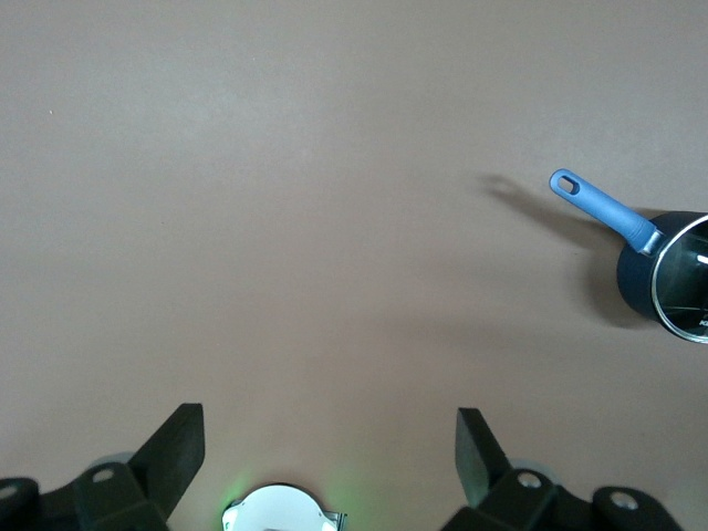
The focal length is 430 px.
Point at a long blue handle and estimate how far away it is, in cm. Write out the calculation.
Pixel: (639, 232)
Edge pixels: (598, 219), (613, 198)
Size in pixels = √((613 - 598)² + (219 - 198)²) = 26 px
Physical size ≈ 3.1 cm
Depth = focal length · physical size / size in pixels = 430 · 3.1 / 26 = 51.3 cm
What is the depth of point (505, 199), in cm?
60.1
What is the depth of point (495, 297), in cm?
63.0
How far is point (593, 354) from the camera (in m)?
0.65
